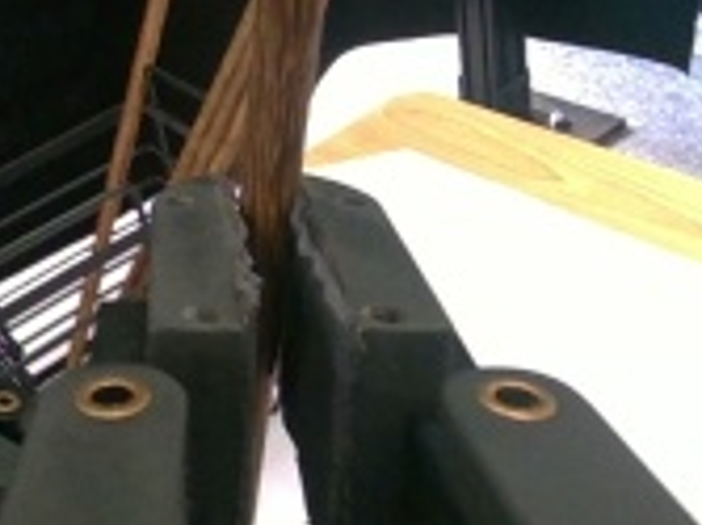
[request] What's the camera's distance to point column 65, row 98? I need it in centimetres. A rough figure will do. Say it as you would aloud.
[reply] One hundred nineteen centimetres.
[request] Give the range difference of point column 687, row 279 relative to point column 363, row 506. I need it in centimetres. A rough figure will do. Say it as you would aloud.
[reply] Thirty-five centimetres.
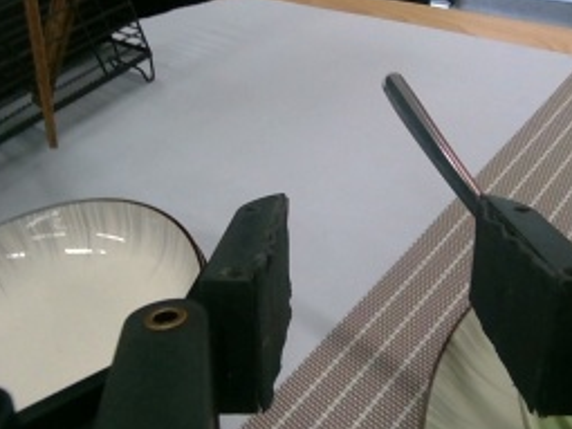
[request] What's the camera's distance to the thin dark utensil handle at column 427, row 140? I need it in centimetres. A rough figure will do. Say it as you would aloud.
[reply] Thirteen centimetres.
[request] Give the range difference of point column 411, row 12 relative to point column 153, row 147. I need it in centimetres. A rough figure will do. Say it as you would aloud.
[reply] Twelve centimetres.
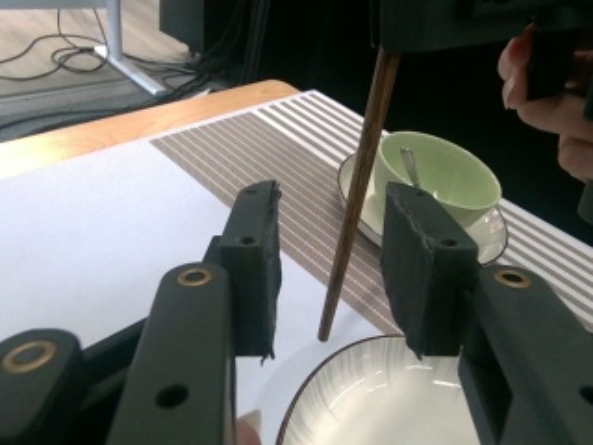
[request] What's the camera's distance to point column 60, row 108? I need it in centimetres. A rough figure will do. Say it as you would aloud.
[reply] One hundred fifty-six centimetres.
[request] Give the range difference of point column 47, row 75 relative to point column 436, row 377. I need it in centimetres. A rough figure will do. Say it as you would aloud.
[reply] One hundred forty-six centimetres.
